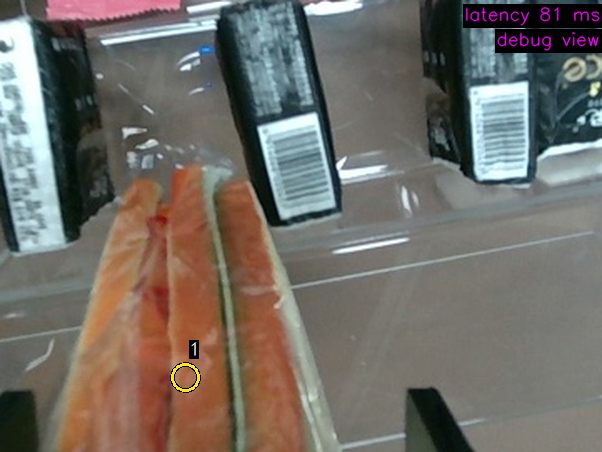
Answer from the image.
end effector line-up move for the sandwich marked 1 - left: 7 millimeters; up: 13 millimeters
